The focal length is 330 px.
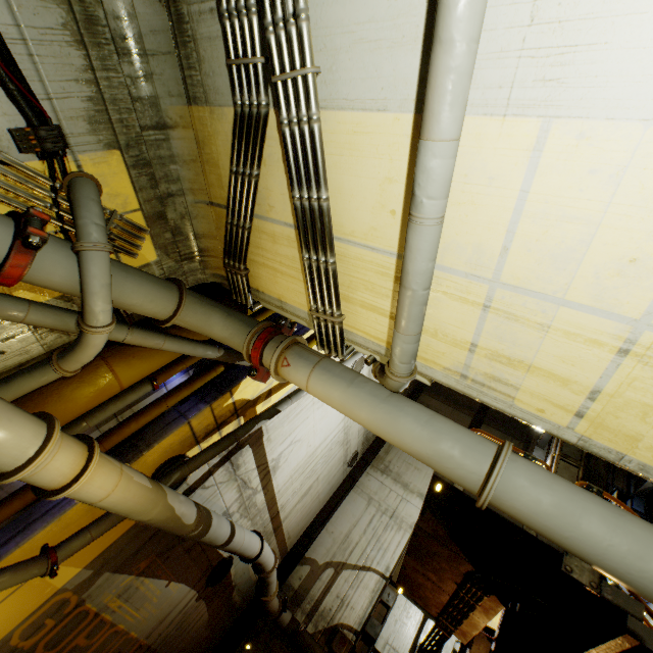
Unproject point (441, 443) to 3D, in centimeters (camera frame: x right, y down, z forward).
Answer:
(105, 107, 298)

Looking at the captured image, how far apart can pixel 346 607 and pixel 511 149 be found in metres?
14.1

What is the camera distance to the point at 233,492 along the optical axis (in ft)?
25.8

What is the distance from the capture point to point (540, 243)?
2139mm

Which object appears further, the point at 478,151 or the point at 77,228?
the point at 77,228

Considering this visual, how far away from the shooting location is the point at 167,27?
10.6 feet

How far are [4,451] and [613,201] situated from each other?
15.4 feet

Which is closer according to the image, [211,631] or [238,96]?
[238,96]

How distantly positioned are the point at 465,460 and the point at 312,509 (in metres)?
11.8

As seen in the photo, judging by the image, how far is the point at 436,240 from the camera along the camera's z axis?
237 centimetres

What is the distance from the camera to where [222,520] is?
5965 mm

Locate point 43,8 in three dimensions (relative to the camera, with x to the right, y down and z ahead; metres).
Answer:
(-2.43, -2.73, 2.80)

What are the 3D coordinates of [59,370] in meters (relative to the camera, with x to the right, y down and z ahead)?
(-2.82, 0.47, 3.45)

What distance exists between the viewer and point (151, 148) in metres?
3.82

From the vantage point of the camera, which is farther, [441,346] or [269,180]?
[269,180]

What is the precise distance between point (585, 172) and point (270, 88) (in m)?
2.50

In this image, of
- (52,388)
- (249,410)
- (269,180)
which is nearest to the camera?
(269,180)

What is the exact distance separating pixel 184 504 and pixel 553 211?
18.6ft

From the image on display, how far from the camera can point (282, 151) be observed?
3.10 m

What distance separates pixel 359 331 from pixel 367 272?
74 cm

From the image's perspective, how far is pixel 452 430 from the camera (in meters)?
3.04

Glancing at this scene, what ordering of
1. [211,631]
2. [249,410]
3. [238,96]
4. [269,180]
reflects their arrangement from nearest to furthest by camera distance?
[238,96]
[269,180]
[249,410]
[211,631]

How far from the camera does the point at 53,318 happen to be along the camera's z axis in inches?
132
